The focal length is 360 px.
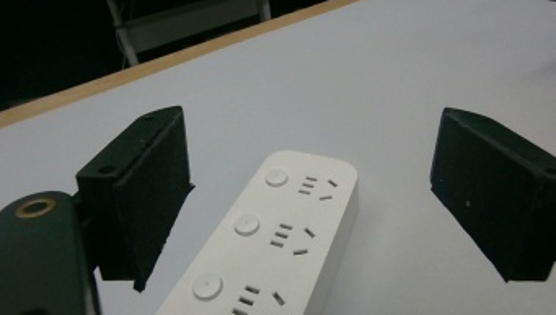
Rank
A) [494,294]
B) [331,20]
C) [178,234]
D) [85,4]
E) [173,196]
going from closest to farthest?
[173,196], [494,294], [178,234], [331,20], [85,4]

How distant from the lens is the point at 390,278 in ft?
0.69

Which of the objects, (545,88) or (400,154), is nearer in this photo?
(400,154)

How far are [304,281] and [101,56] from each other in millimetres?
1831

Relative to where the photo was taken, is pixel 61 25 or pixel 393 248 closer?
pixel 393 248

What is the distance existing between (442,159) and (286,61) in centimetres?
39.2

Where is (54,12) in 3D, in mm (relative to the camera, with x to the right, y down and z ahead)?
(-978, -636, 1537)

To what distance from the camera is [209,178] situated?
0.30 metres

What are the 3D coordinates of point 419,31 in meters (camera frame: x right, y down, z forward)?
(0.206, -0.182, 0.502)

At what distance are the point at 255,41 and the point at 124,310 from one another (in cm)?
43.3

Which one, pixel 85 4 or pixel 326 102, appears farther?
pixel 85 4

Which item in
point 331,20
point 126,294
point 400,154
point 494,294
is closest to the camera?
point 494,294

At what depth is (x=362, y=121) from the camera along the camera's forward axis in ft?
1.11

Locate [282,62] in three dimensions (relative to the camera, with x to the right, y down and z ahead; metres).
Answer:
(0.007, -0.127, 0.470)

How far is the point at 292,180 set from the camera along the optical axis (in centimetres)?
24.3

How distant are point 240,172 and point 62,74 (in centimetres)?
173.8

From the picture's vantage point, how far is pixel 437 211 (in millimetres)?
243

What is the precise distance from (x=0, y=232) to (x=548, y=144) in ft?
1.13

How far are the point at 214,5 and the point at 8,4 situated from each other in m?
0.84

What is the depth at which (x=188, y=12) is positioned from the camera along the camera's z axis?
1.64m

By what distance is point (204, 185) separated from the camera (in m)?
0.29

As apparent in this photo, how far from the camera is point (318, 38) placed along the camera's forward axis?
0.53 metres

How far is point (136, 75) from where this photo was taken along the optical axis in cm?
52.2
